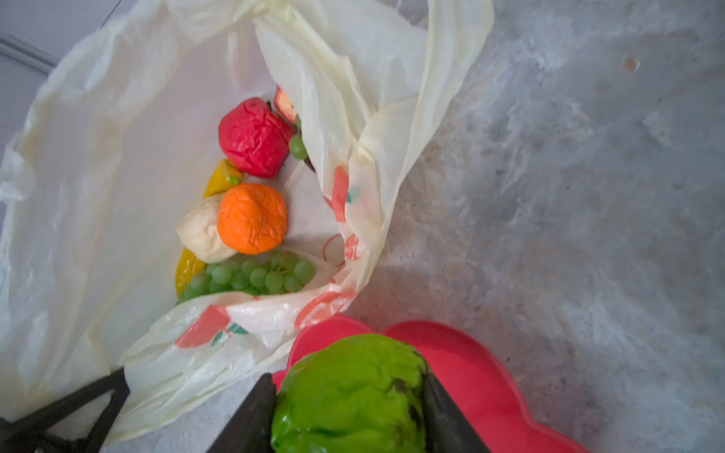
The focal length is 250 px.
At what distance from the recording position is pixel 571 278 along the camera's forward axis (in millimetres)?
163

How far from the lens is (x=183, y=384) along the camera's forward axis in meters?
0.231

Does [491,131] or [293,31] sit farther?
[491,131]

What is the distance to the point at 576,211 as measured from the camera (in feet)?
0.539

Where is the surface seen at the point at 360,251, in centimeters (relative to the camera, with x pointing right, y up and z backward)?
(0.5, -0.8, -16.6)

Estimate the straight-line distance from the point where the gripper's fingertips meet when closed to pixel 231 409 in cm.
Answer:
29.7

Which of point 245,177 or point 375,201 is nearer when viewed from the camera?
point 375,201

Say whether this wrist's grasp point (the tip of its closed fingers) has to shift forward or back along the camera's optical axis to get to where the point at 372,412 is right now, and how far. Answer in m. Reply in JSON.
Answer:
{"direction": "back", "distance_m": 0.028}

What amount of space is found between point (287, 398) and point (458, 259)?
0.529 feet

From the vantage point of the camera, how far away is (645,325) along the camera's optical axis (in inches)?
5.69

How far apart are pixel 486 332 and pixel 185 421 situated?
40.5 cm

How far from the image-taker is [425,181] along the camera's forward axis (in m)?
0.215

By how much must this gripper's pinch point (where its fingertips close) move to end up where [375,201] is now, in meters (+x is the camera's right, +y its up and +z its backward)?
(0.014, 0.073, -0.066)

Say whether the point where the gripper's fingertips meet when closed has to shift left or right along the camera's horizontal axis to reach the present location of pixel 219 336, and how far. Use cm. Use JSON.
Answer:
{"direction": "left", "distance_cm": 11.7}

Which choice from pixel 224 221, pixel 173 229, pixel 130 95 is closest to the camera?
pixel 130 95

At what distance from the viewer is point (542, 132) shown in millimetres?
177

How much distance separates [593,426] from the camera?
0.152 meters

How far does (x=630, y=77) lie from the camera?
15.7cm

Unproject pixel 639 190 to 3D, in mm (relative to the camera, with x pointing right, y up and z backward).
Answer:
(171, 27, -151)

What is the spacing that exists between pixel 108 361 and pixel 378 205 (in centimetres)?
28.4

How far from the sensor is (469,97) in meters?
0.203

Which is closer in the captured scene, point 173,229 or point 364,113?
point 364,113

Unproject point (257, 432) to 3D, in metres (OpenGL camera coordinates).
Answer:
(-0.023, -0.044, -0.062)

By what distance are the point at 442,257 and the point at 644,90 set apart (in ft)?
0.496

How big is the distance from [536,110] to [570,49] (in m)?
0.040

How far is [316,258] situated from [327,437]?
20.5cm

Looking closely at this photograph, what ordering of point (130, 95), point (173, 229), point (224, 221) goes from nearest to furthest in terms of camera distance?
point (130, 95)
point (224, 221)
point (173, 229)
